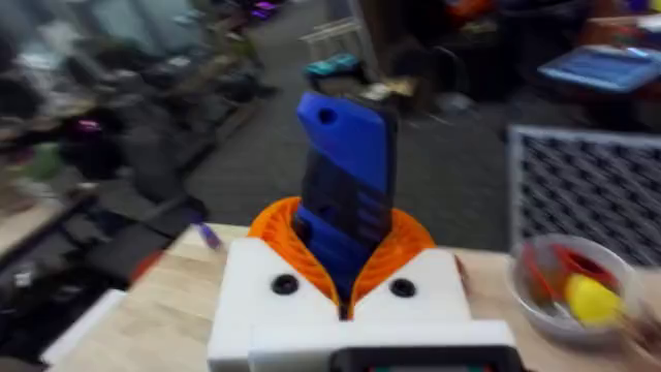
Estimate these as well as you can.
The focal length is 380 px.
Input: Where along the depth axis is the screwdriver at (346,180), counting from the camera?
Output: Around 0.17 m.
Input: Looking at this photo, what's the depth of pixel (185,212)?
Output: Around 1.80 m.
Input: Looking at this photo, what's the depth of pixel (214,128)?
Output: Around 4.37 m.
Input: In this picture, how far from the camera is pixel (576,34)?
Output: Around 1.74 m.
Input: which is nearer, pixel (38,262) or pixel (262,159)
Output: Pixel (38,262).
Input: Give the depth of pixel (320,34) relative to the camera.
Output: Around 3.94 m.
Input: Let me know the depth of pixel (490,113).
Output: Around 3.06 m.
